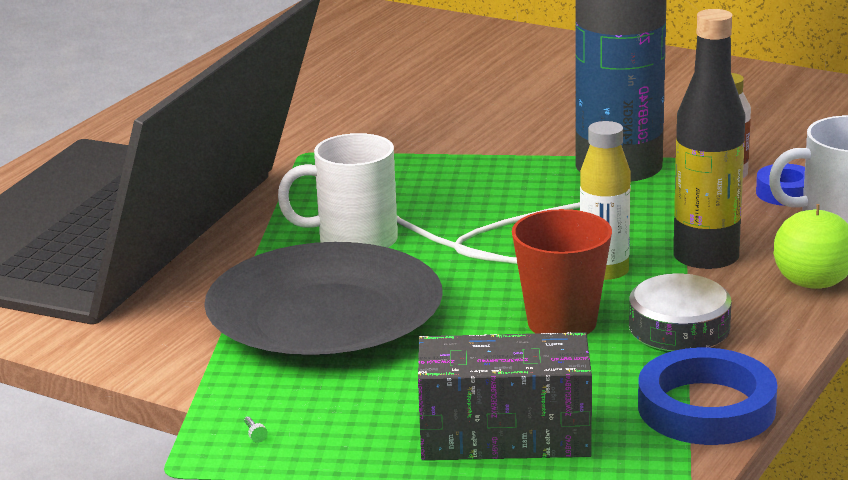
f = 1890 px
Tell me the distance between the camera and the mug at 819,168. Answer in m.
Approx. 1.74 m

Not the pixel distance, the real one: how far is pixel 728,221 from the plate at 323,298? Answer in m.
Approx. 0.37 m

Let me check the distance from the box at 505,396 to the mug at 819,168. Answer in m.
Approx. 0.49 m

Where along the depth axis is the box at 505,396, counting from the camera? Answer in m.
Approx. 1.41 m

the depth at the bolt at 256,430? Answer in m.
Approx. 1.46 m

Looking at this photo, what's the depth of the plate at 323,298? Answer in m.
Approx. 1.67 m

